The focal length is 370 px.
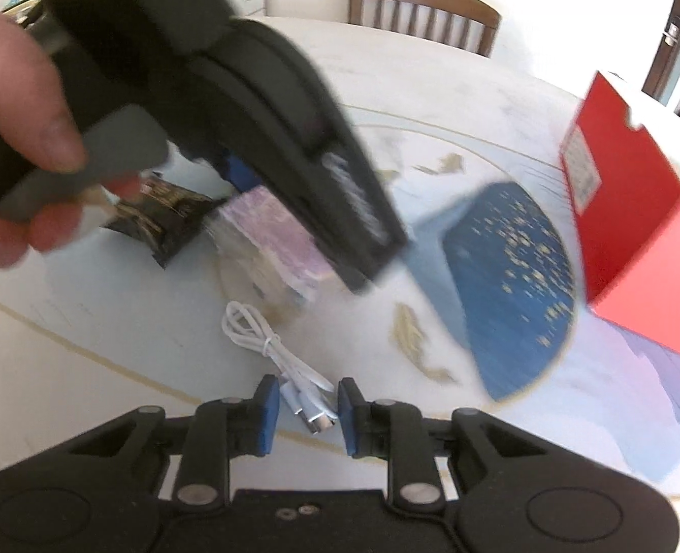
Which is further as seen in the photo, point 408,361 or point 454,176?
point 454,176

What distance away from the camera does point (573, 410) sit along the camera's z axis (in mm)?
170

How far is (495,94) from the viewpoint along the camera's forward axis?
39.6 cm

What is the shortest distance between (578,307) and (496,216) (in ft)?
0.290

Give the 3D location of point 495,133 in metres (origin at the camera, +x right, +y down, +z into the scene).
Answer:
(0.158, -0.141, 0.332)

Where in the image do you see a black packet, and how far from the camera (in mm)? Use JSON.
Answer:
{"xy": [161, 219], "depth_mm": 186}

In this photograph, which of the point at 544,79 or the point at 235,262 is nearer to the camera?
the point at 235,262

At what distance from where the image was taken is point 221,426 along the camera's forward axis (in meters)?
0.075

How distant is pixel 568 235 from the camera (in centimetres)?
25.4

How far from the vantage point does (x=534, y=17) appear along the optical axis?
76.3 cm

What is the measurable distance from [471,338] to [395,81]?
0.305 meters

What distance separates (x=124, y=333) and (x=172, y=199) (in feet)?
0.262

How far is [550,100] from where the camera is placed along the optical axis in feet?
1.400

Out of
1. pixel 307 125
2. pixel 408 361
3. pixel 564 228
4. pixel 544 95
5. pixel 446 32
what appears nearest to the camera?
pixel 307 125

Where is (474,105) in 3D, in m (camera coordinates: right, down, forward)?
(0.151, -0.187, 0.363)

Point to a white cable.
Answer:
(278,346)

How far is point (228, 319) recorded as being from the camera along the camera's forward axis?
0.177 metres

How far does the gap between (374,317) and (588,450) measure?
145mm

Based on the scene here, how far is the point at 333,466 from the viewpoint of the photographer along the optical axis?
0.144 meters
